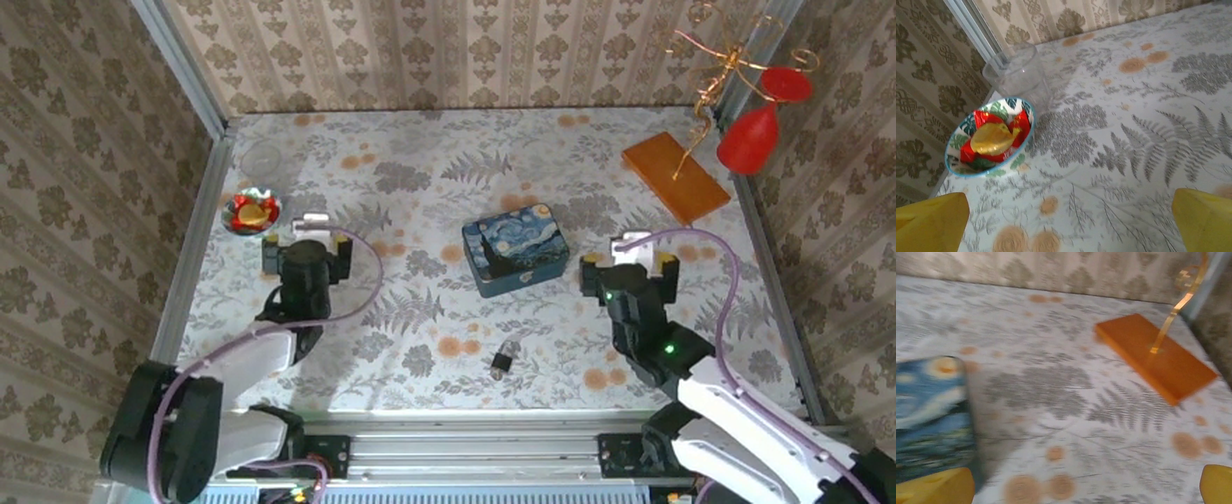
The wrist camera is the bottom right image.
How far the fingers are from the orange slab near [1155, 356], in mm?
Approximately 344 millimeters

